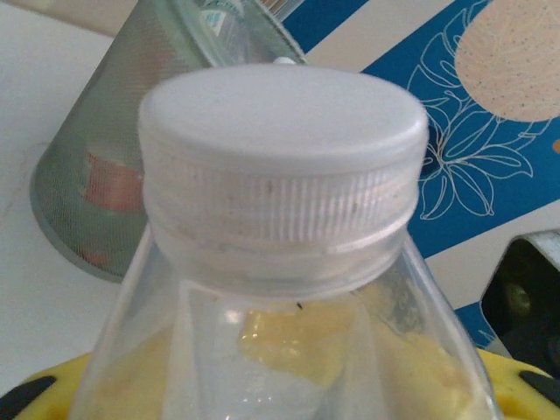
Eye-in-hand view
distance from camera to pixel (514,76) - 617 millimetres
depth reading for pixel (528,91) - 610 millimetres
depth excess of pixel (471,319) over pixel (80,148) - 386 millimetres
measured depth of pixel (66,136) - 332 millimetres
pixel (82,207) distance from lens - 324 millimetres
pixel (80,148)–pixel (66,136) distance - 36 millimetres
